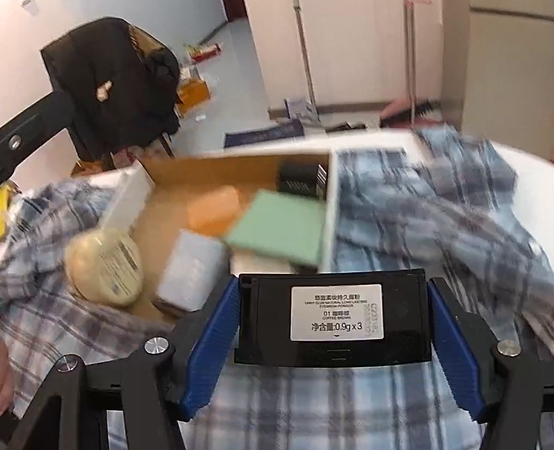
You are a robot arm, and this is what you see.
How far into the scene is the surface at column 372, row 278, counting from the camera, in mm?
Roughly 108 mm.
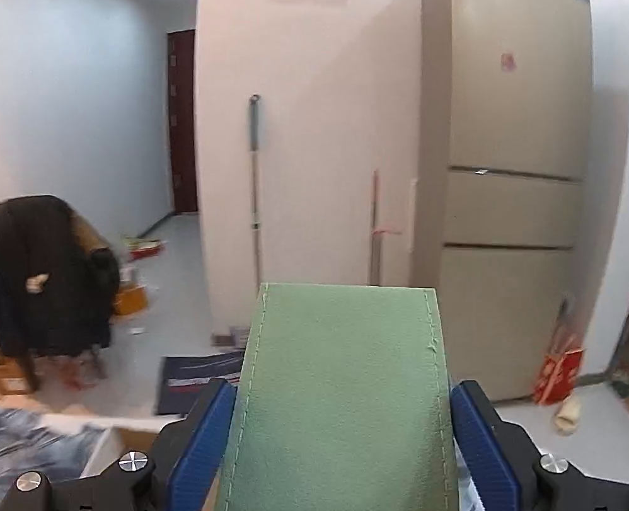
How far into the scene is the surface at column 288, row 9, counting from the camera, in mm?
Roughly 1359 mm.
